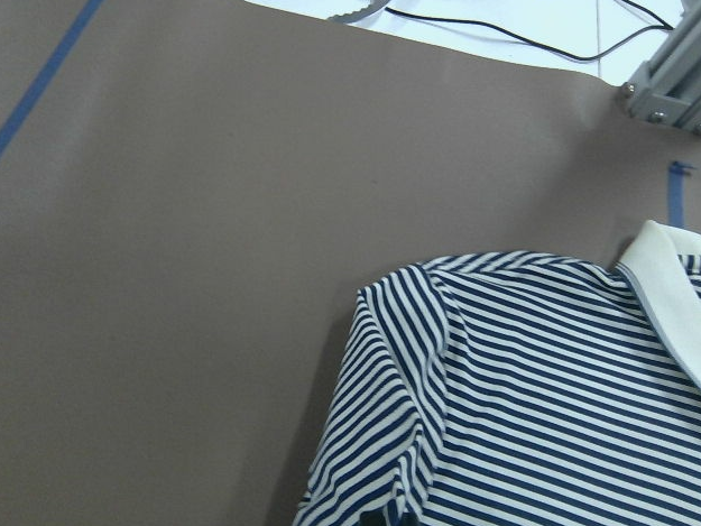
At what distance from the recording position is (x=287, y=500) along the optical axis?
229 mm

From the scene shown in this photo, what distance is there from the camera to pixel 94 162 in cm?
29.4

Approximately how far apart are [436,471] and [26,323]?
0.207 meters

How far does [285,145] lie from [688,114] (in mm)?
260

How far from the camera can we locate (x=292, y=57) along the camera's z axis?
346 millimetres

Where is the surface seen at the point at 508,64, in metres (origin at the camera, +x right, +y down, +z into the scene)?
(0.110, -0.138, 0.363)

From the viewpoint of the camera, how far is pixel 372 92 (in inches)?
13.38

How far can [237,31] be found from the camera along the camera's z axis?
35.1cm

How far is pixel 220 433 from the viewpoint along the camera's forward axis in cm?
23.8

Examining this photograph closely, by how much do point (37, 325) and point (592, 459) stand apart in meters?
0.274

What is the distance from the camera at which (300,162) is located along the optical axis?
30.9cm

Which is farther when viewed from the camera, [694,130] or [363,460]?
[694,130]

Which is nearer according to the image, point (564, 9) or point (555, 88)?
point (555, 88)

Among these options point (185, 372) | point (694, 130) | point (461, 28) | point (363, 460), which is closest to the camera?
point (363, 460)

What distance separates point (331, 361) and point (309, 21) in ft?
0.789

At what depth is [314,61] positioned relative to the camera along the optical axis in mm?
347

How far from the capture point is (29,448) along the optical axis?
8.94 inches

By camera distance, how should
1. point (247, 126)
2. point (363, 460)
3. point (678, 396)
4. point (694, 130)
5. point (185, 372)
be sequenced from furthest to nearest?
point (694, 130)
point (247, 126)
point (678, 396)
point (185, 372)
point (363, 460)

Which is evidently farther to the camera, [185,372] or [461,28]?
[461,28]

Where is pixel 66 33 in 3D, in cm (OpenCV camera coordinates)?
(-18.2, -14.8, 33.4)

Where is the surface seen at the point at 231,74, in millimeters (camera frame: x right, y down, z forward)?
(-76, -120, 334)

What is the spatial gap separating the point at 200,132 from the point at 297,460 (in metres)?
0.194

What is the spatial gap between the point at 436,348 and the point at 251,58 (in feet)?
0.731
